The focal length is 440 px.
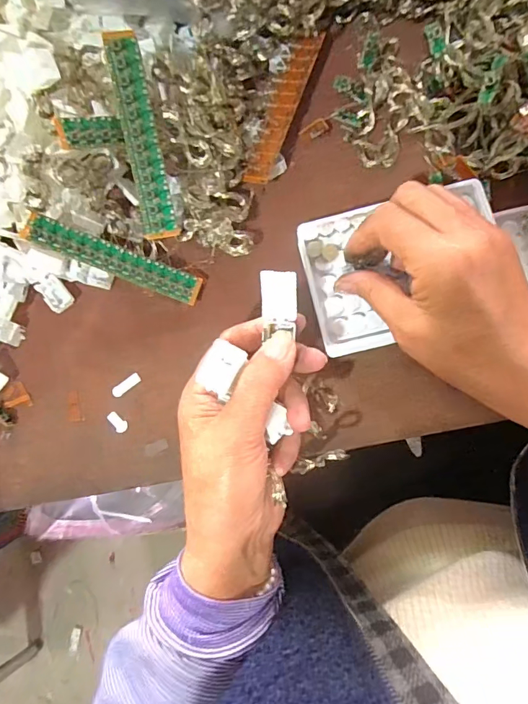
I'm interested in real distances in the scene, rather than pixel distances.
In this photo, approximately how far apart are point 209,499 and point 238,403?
0.054 metres

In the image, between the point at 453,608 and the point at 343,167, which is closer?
the point at 453,608

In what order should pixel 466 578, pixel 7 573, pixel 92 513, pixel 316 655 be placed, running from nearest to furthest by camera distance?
pixel 316 655
pixel 466 578
pixel 92 513
pixel 7 573

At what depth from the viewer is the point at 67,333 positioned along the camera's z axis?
353 mm

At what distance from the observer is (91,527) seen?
0.732 m

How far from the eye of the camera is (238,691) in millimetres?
216

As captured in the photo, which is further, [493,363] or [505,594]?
[505,594]

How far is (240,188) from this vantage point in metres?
0.349

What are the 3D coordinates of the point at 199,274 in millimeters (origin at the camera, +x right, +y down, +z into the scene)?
(-50, -60, 343)

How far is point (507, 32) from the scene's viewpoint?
32.1 cm

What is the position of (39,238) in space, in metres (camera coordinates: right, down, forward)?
(-0.158, -0.080, 0.312)

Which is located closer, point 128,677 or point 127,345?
point 128,677

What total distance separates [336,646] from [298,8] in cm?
40.7

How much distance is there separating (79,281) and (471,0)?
0.366m

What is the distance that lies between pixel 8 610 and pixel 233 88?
1.286 m

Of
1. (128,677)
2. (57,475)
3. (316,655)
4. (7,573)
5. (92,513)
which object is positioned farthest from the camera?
(7,573)

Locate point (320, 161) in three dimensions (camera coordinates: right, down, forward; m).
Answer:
(0.044, -0.151, 0.351)

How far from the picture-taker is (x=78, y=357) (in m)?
0.347

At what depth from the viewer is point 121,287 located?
35.3cm

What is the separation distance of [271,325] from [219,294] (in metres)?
0.109

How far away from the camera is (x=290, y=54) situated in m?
0.343

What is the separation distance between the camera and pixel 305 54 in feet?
1.101
